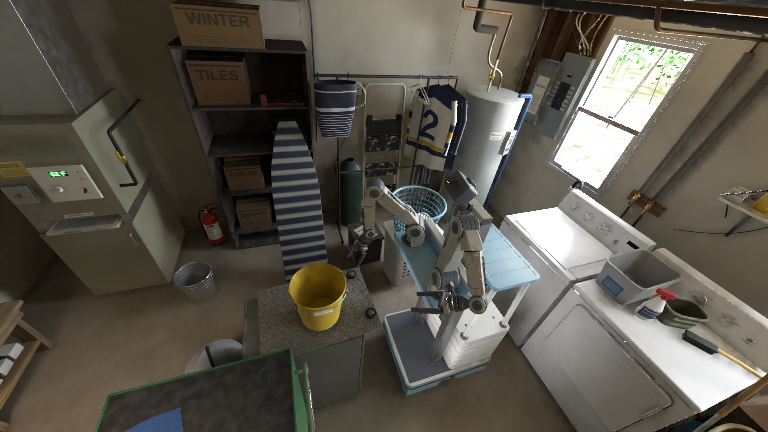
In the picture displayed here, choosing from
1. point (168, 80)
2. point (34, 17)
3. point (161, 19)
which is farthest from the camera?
point (168, 80)

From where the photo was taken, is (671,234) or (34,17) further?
(671,234)

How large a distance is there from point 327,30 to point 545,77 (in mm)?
2148

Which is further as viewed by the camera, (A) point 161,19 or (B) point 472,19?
(B) point 472,19

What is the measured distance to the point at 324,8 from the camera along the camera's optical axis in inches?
89.59

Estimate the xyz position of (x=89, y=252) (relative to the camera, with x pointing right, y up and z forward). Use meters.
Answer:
(-2.250, -0.279, 2.159)

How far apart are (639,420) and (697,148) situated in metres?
1.746

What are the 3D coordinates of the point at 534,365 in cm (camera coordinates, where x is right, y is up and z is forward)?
(120.3, -119.5, 226.0)

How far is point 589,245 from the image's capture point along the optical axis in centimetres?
210.7

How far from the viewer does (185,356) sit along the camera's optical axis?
6.973ft

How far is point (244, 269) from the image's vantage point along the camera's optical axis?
109.82 inches

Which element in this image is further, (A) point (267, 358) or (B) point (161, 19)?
(B) point (161, 19)

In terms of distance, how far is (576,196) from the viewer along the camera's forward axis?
235.2 cm

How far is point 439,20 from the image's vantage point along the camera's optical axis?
259.5 cm

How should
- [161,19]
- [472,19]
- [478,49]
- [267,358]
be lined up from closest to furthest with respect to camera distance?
[267,358] < [161,19] < [472,19] < [478,49]

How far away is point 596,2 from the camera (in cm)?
139.1

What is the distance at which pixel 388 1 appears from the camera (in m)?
2.381

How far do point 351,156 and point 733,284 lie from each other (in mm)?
3181

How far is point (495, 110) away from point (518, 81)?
975 millimetres

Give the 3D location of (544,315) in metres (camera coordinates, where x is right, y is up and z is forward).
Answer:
(1.198, -0.743, 2.110)

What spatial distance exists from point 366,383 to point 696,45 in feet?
10.618

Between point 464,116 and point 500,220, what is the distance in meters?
1.735

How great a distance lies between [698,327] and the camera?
164.9 cm
